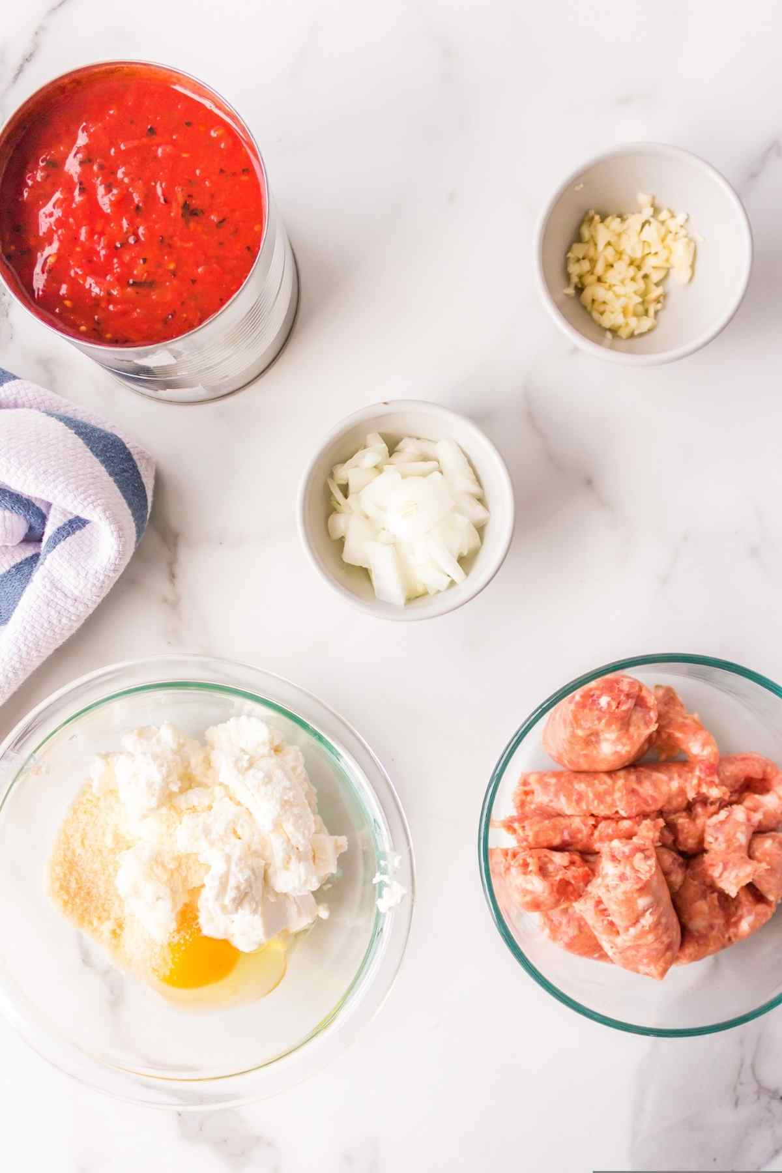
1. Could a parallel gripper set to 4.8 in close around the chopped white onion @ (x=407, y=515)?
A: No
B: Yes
B
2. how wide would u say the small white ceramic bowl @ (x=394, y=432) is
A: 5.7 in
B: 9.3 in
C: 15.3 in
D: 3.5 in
D
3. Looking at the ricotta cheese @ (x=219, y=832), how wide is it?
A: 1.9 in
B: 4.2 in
B
